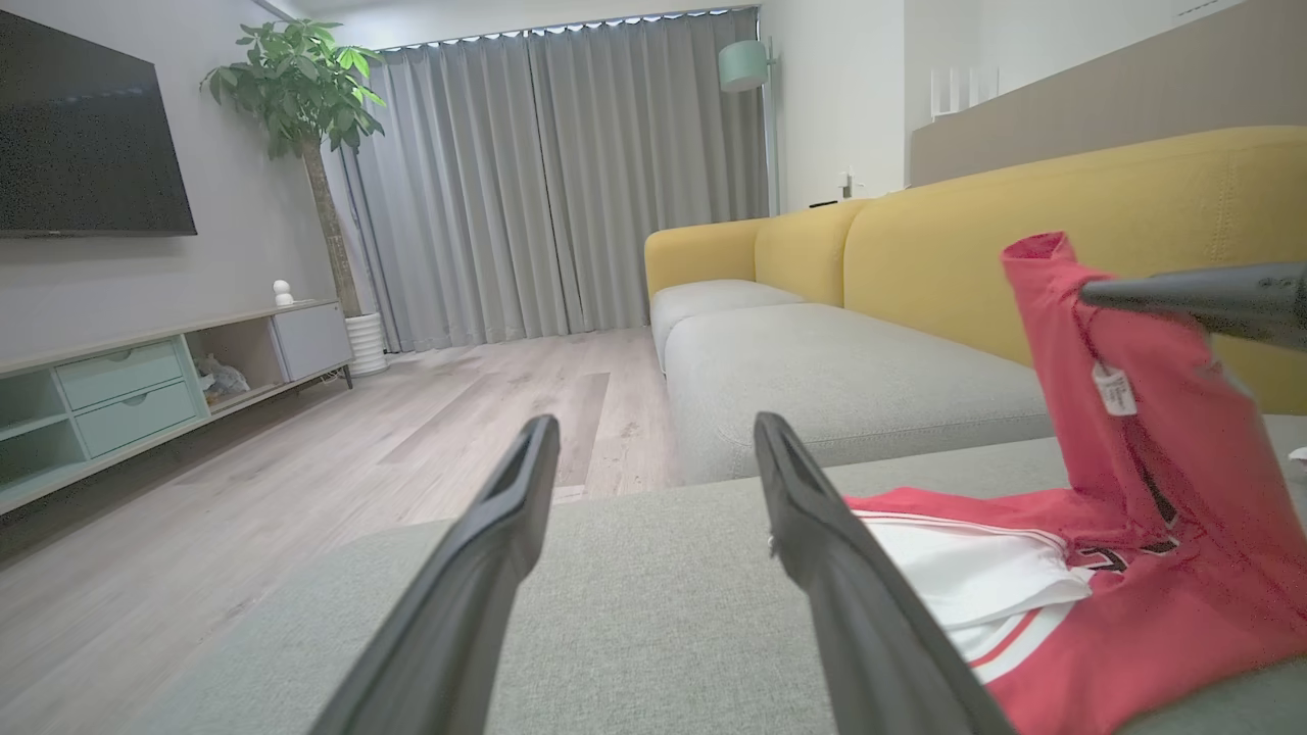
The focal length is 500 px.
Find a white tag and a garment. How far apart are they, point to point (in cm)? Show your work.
White tag: at (1109, 379), depth ~ 22.9 cm
Garment: at (1172, 519), depth ~ 24.0 cm
Offset across the image ~ 8.5 cm
Depth offset = 24.0 - 22.9 = 1.1 cm
Distance = sqrt(offset across the image**2 + depth offset**2) = sqrt(8.5**2 + 1.1**2) = 8.6 cm
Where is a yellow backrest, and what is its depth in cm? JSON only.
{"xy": [1187, 202], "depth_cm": 57.4}
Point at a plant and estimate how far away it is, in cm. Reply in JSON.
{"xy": [297, 88], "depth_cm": 241.2}
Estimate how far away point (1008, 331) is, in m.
0.877
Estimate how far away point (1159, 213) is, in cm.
60.4
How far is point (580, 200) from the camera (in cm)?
342.3
